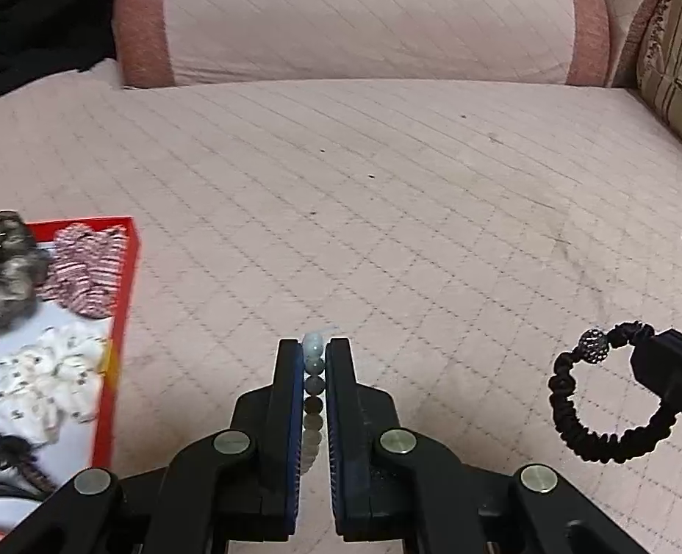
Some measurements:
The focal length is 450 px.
[request] In this image, is pixel (597,230) over 300 mm away from the camera? Yes or no?
[reply] Yes.
[request] Find the distance between pixel (626,236) and the camera.
[reply] 395 mm.
[request] What distance separates pixel (597,230) from pixel (77,416)?
[reply] 467 mm.
[request] Tell me the distance between the camera and pixel (95,69).
[reply] 585 mm.
[request] Of pixel (77,416) and pixel (446,308), which lies nearer to the camera?
[reply] Pixel (77,416).
[request] Compute the norm of the vector from pixel (95,69) to pixel (156,182).
[reply] 349 mm.
